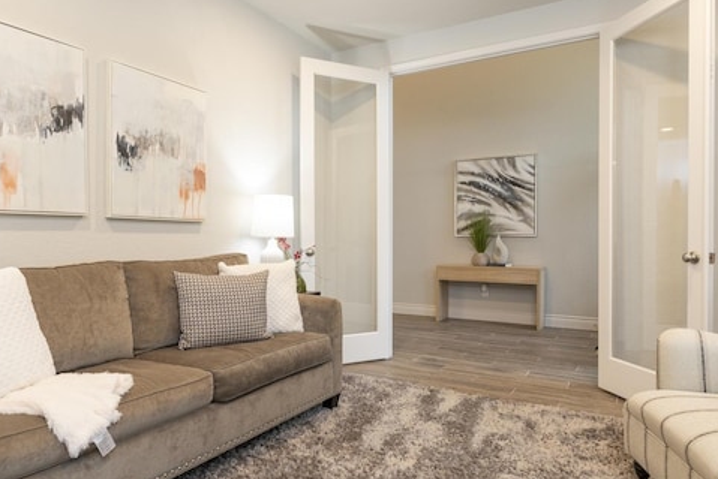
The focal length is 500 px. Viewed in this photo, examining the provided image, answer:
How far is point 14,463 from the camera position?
4.33ft

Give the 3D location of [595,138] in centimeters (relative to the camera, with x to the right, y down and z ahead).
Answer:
(252, -109, 561)

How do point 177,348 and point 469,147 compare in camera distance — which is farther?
point 469,147

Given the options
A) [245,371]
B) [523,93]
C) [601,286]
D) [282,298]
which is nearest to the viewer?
[245,371]

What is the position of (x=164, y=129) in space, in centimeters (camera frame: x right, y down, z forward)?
(-118, -67, 297)

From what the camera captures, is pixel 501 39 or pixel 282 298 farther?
pixel 501 39

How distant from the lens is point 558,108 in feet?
18.8

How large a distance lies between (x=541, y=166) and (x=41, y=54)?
5.02 meters

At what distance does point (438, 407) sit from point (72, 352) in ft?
6.31

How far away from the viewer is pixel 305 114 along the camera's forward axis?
151 inches

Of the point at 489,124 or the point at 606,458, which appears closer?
the point at 606,458

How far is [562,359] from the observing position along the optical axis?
4.23 meters

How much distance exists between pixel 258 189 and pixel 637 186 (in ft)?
8.43

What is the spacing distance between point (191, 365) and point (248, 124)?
2154mm

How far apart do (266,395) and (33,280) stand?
3.65 feet

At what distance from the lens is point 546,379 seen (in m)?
3.63

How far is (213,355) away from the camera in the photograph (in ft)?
7.32

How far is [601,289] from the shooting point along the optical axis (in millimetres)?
3424

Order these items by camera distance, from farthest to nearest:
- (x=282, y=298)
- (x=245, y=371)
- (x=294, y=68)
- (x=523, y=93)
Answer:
1. (x=523, y=93)
2. (x=294, y=68)
3. (x=282, y=298)
4. (x=245, y=371)

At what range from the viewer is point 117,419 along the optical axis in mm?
1575

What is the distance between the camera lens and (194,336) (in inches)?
94.3

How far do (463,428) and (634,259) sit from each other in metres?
1.61

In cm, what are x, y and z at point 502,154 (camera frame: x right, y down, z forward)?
(167, -99, 603)
